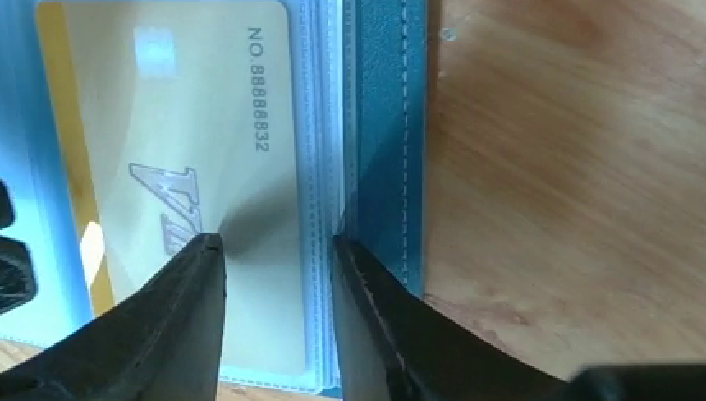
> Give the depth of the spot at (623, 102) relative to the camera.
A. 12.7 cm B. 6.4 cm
A
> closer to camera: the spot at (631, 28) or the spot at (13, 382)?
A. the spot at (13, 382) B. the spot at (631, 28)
A
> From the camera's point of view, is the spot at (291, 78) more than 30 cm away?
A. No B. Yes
A
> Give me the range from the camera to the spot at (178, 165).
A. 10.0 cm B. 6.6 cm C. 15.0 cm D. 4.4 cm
C
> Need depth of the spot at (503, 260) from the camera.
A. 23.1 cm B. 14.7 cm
B
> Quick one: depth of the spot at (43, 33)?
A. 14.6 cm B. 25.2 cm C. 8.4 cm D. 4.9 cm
A
